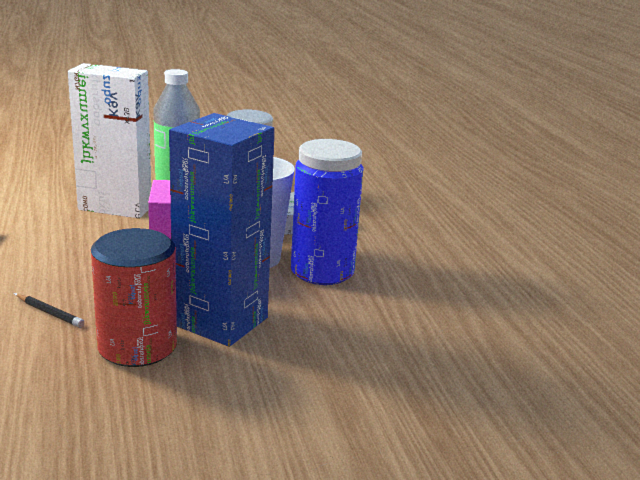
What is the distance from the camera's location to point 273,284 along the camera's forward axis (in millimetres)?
908

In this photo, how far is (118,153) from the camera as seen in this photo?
1.01 meters

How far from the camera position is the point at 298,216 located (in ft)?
2.92

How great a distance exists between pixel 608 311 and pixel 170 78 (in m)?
0.61

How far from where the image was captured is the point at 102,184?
1.03m

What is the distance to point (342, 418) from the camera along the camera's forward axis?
69.9cm

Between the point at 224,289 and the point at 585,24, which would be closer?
the point at 224,289

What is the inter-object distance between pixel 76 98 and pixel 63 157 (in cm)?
25.7

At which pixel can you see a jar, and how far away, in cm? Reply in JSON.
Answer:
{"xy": [326, 211], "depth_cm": 86.8}

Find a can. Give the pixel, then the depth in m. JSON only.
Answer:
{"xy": [134, 296], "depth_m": 0.713}

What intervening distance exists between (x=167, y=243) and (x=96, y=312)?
90 mm

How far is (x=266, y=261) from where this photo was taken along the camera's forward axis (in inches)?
31.76

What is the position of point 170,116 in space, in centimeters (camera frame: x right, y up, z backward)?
(-19.6, 16.2, -107.3)

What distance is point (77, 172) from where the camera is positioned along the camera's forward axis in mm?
1035

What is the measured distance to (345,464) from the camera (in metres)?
0.65

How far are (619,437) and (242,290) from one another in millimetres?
361

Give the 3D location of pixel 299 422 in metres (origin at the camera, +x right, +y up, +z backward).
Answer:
(-0.017, -0.154, -0.690)

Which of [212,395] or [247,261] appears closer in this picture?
[212,395]

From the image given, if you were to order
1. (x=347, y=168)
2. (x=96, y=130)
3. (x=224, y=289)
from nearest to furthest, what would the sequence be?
(x=224, y=289) → (x=347, y=168) → (x=96, y=130)
